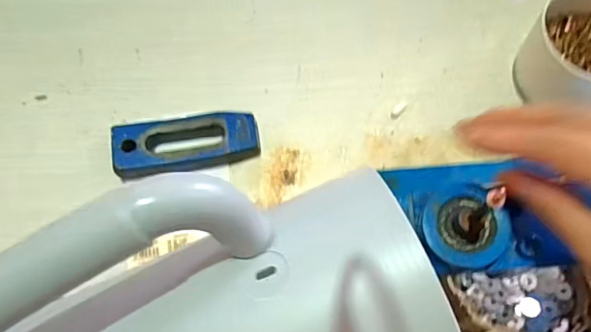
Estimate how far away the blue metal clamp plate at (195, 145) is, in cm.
47.4
